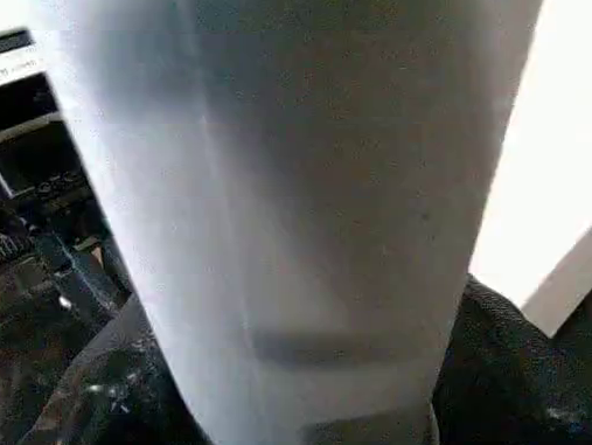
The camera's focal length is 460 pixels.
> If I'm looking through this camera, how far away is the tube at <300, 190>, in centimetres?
4.6 centimetres
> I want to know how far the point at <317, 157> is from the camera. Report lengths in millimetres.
44 millimetres
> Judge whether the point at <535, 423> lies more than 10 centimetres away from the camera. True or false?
false
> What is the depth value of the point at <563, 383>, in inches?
2.5 inches
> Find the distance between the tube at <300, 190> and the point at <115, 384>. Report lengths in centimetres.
4.2 centimetres
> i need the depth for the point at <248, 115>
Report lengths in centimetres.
4.2 centimetres
